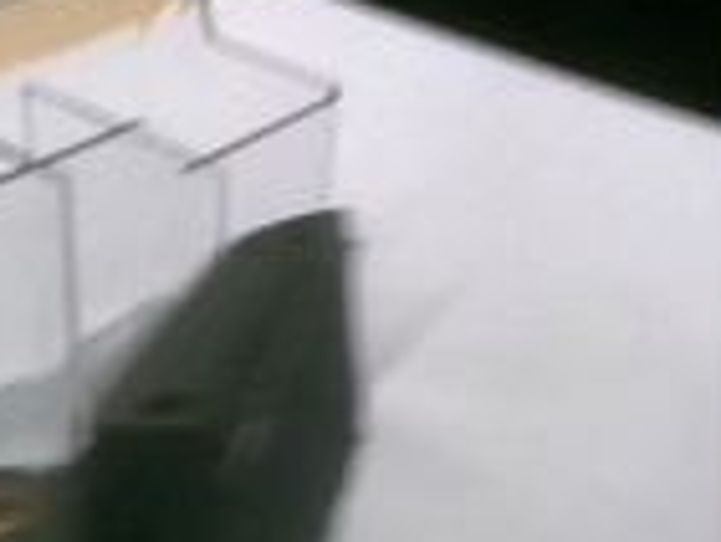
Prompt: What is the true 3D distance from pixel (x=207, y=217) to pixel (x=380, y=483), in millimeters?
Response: 85

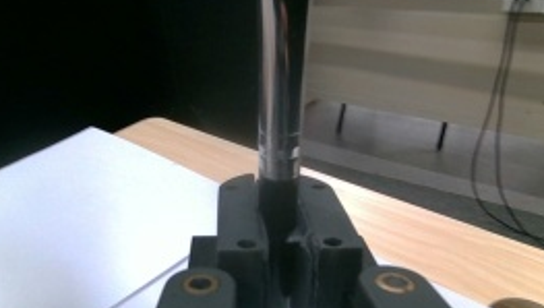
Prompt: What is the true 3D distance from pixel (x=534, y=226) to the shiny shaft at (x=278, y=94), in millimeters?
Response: 1486

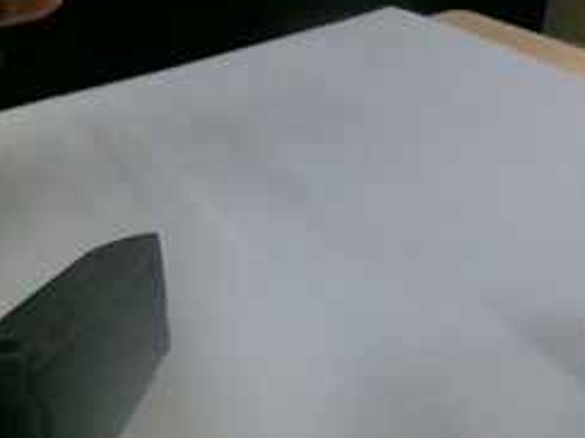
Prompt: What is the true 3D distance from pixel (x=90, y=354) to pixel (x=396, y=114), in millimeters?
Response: 346

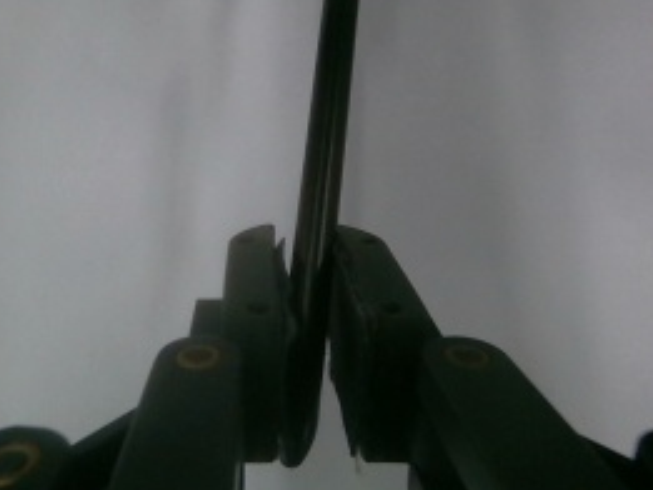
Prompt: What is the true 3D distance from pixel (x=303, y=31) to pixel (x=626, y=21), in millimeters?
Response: 107

